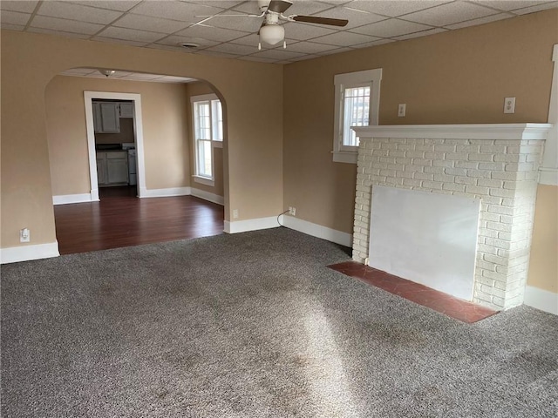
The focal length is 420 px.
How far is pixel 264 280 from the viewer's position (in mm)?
4008

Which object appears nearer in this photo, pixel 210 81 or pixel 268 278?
pixel 268 278

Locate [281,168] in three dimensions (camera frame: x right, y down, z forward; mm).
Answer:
(32, -602, 6199)

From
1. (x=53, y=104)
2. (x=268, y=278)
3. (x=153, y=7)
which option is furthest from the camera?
(x=53, y=104)

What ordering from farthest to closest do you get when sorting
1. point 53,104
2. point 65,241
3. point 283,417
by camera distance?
point 53,104, point 65,241, point 283,417

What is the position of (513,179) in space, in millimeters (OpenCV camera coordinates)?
(1782, -222, 3180)

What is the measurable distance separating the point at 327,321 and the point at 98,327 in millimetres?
1678

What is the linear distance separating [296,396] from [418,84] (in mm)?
3210

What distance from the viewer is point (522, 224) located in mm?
3311

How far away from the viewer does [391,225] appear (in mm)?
4145

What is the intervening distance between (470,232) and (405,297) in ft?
2.54

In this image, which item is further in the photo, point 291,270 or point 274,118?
point 274,118

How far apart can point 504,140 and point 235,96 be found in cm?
350

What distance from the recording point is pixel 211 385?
2371 millimetres

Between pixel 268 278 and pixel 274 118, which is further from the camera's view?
pixel 274 118

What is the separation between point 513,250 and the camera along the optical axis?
329 cm

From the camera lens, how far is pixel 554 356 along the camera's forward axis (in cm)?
269

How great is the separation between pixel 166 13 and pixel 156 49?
1.56m

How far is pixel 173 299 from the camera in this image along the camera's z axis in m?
3.57

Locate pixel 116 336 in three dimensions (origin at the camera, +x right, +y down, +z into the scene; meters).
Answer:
(-1.13, 0.89, 2.91)

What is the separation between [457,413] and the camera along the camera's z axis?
2.15m

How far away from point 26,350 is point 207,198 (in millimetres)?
5740

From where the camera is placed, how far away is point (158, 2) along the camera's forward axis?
3096 millimetres
